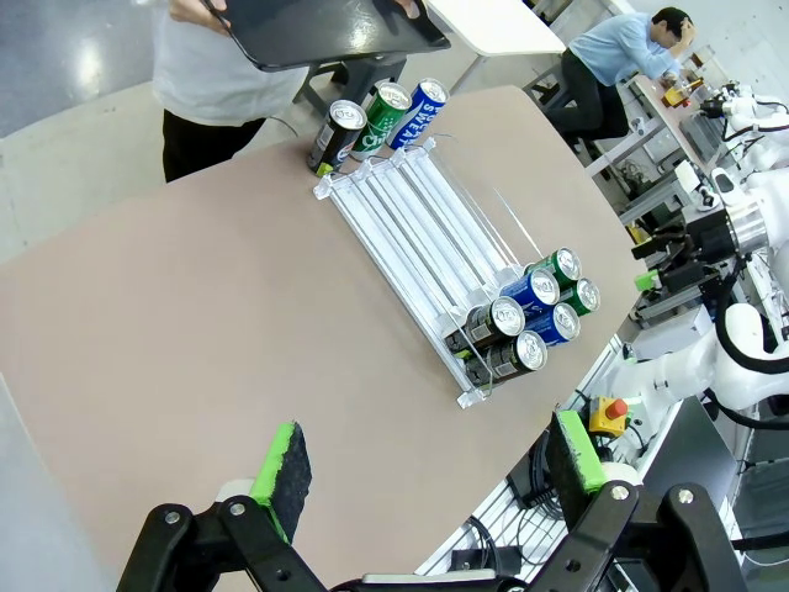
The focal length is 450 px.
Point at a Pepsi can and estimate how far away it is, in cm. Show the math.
Location: (535, 290)
Opposite edges: (523, 278), (544, 313)
Size in pixels = sqrt((544 - 523)**2 + (313 - 278)**2) = 41 px
Real size ~ 5.4 cm
Distance = focal length * real size / size in pixels = 450 * 5.4 / 41 = 59.3 cm
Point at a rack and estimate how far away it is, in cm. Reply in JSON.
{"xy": [417, 221], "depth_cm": 68.4}
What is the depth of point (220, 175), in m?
0.564
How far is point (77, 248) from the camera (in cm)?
44.3
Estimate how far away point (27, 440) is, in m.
0.355
